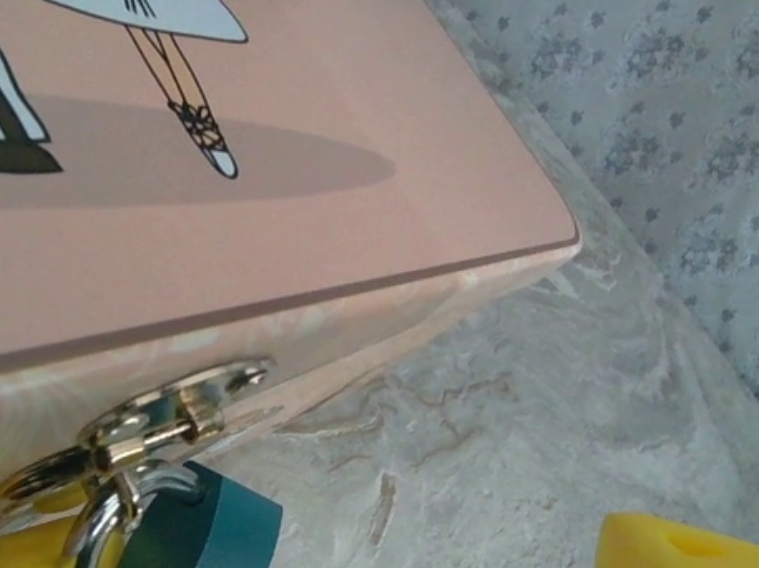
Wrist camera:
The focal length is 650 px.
1. Suppose the hasp moved straight down the image without any sideways drift. Would it end up in the left half of the frame?
yes
2. Which side should I shove the hasp from, right or left, so it slides out of the frame across the more distant side edge?
left
